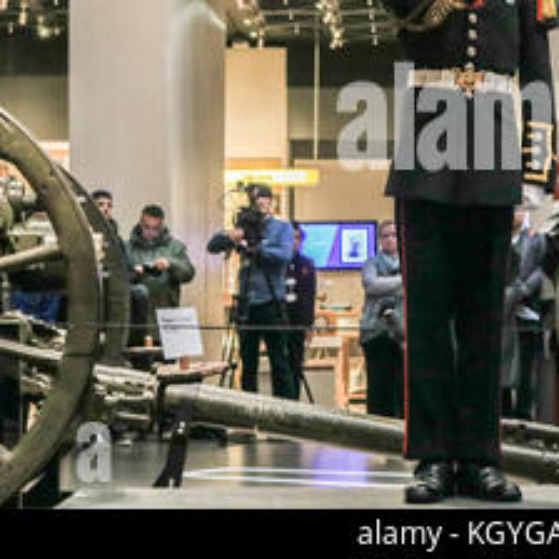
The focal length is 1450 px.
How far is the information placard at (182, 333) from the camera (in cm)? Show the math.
Edge pixels: (175, 307), (183, 359)
Real span ≈ 17.4 cm
Span in the image = √((183 − 175)² + (359 − 307)²) = 53 px
Distance = focal length × real span / span in the image = 1450 × 17.4 / 53 = 476.0 cm
